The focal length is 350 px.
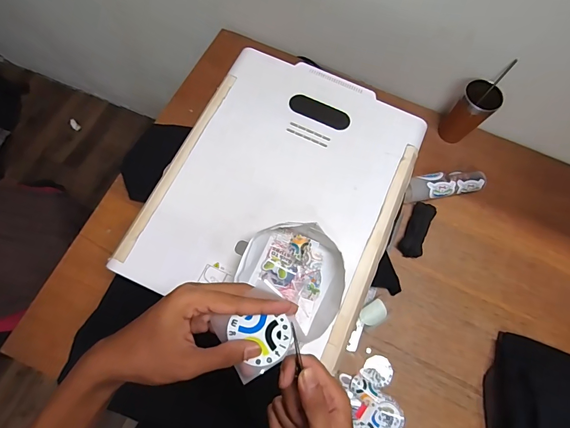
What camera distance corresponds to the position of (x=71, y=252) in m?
0.71

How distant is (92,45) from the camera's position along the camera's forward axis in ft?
5.48

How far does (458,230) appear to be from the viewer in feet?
2.65

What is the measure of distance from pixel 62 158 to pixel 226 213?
57.06 inches

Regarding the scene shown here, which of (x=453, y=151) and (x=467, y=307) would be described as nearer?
(x=467, y=307)

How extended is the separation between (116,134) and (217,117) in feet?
4.28

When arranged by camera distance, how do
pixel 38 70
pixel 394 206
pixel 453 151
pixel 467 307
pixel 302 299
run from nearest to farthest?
pixel 302 299, pixel 394 206, pixel 467 307, pixel 453 151, pixel 38 70

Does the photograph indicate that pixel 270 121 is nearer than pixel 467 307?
Yes

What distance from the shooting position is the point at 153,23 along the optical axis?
1713 millimetres

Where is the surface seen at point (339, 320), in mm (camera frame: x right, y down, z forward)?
(86, 169, 557)

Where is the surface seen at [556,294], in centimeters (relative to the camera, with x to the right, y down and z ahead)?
(57.9, 17.2, 74.9)

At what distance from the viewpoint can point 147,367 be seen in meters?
0.29

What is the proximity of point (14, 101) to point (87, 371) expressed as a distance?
2203 millimetres

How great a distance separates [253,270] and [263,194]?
14.2 centimetres

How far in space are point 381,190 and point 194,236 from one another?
335 mm

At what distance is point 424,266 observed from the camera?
2.493 feet

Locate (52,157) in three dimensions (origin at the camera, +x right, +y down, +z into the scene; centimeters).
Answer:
(-110.4, -26.9, 166.7)

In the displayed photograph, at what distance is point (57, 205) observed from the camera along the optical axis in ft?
3.30

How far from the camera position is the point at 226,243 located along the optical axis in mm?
584

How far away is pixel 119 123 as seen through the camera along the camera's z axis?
1.75 meters

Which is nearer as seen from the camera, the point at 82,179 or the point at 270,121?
the point at 270,121

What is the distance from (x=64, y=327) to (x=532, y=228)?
103.2 centimetres

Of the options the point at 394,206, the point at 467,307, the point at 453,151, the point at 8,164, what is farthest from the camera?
the point at 8,164
